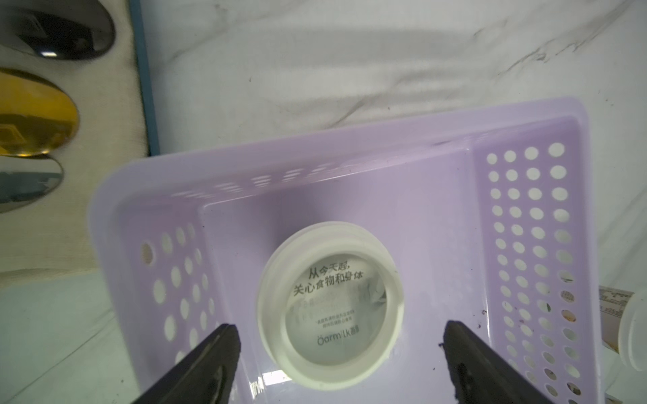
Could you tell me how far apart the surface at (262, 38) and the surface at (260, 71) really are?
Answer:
About 0.020 m.
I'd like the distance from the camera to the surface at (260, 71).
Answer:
About 0.150 m.
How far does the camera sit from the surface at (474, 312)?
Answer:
About 0.228 m.
